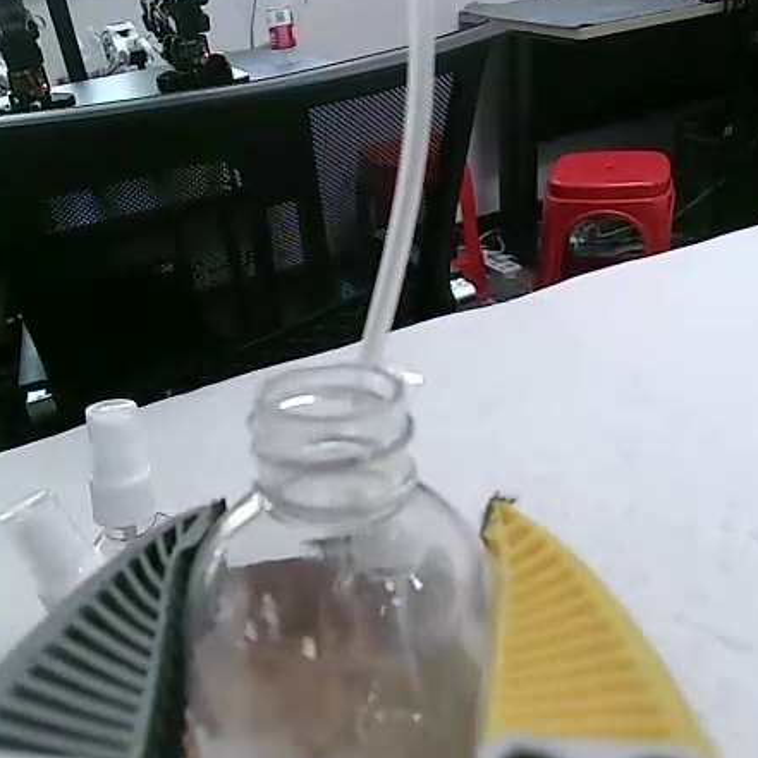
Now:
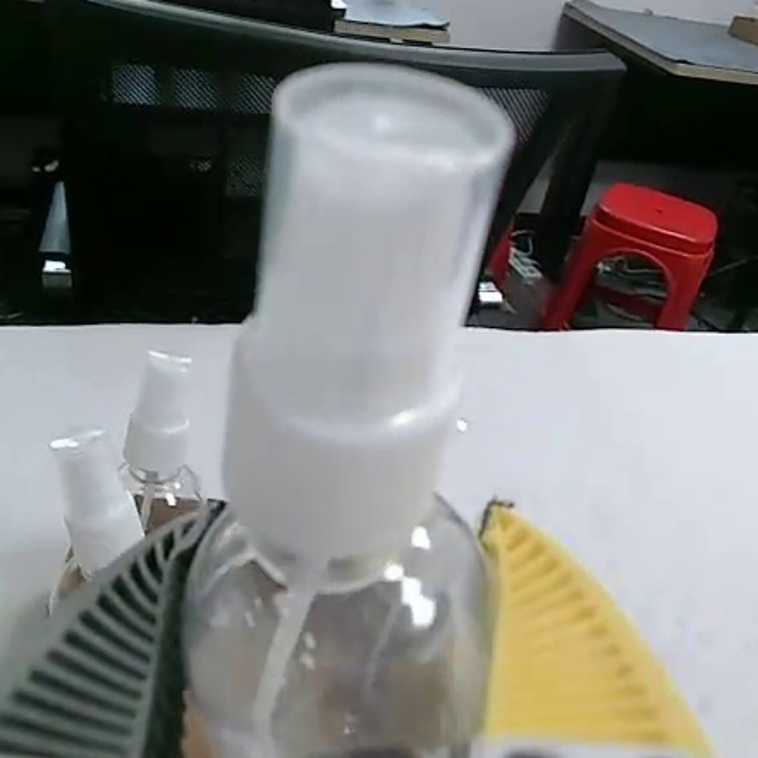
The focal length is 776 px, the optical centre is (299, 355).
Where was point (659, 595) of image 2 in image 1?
[704, 510]
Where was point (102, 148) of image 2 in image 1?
[45, 268]
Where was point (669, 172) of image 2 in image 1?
[610, 132]
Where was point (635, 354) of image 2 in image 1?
[609, 291]
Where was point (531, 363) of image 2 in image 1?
[509, 330]
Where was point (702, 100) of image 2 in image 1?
[616, 56]
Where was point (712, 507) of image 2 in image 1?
[731, 409]
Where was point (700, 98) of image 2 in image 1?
[614, 55]
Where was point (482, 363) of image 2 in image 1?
[460, 345]
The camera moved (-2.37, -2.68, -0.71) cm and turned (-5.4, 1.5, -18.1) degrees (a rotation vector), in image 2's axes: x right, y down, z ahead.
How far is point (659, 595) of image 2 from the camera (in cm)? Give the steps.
Match in image 1: (704, 510)
Lens distortion: small
Without the rotation = (704, 510) rotated by (5.4, -1.5, 18.1) degrees = (616, 545)
Parallax in y = 545 − 595 = -50 px
Pixels from centre = 545 − 355 = 190 px
Depth = (focal length × move down − pixels from centre × move ahead) / parallax = (776 × (-2.68) − 190 × (-0.71)) / (-50) = (-2079.68 − (-134.9)) / (-50) = -1944.78 / (-50) = 38.9 cm
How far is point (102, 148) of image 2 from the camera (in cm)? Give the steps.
Match in image 1: (45, 268)
Lens distortion: small
Without the rotation = (45, 268) rotated by (5.4, -1.5, 18.1) degrees = (70, 112)
Parallax in y = 112 − 148 = -36 px
Pixels from centre = 112 − 355 = -243 px
Depth = (focal length × move down − pixels from centre × move ahead) / parallax = (776 × (-2.68) − (-243) × (-0.71)) / (-36) = (-2079.68 − 172.53) / (-36) = -2252.21 / (-36) = 62.6 cm
